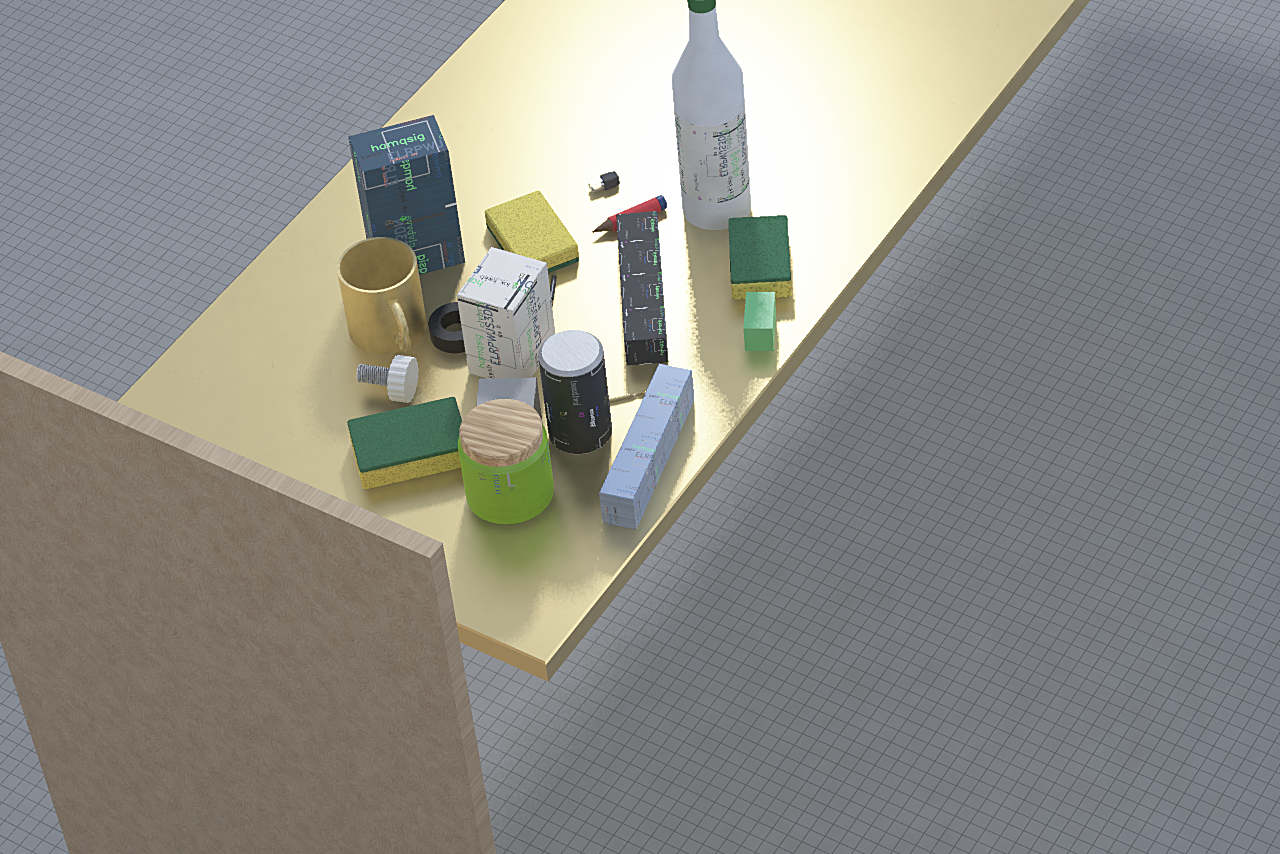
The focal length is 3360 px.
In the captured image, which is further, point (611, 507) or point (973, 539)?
point (973, 539)

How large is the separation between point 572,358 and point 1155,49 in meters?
2.015

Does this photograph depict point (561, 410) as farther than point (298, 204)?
No

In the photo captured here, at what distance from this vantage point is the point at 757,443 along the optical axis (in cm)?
460.4

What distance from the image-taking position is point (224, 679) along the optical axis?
3300 millimetres

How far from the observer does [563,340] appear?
11.072 feet

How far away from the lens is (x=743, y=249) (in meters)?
3.581

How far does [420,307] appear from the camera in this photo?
3.545 metres

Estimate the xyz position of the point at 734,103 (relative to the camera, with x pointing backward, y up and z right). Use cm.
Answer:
(-353.3, 34.0, 9.9)

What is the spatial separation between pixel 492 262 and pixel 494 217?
0.622ft

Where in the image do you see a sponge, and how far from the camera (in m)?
[759, 255], 3.573 m

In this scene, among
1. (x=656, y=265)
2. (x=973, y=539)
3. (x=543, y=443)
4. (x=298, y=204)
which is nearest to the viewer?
(x=543, y=443)

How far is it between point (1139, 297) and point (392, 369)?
160.1 centimetres

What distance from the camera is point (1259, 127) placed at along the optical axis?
16.317ft

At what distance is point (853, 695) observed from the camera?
428.8 centimetres

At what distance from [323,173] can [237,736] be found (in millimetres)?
1822

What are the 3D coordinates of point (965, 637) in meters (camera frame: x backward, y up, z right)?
(-4.341, -0.272, 0.421)

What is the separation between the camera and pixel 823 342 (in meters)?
4.729
